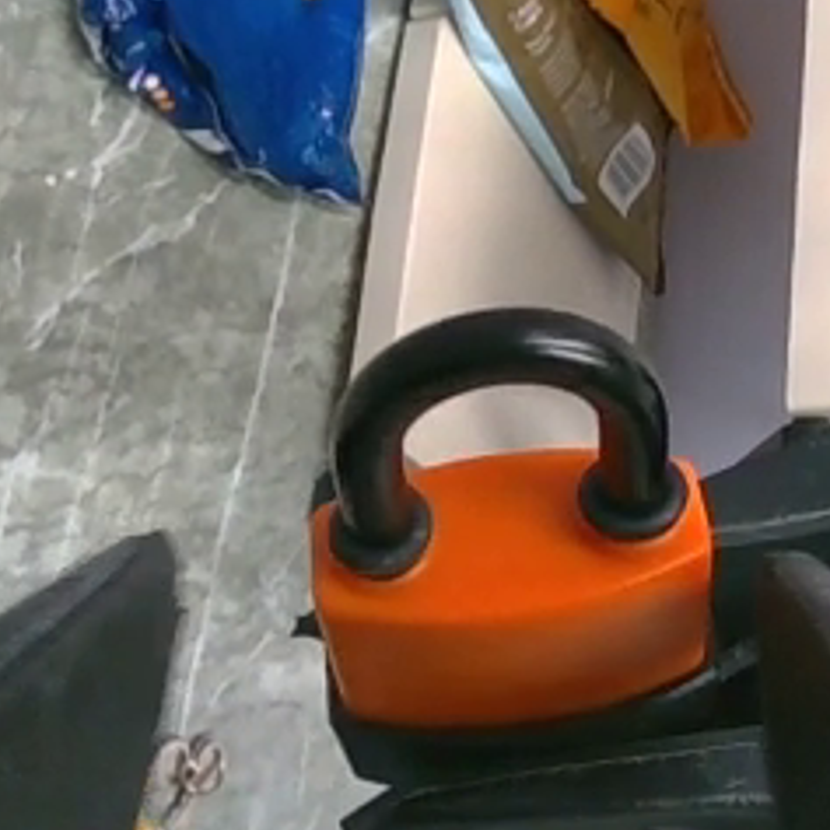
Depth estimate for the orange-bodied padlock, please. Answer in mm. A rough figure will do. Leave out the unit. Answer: 138
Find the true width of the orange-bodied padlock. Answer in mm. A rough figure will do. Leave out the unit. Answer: 40
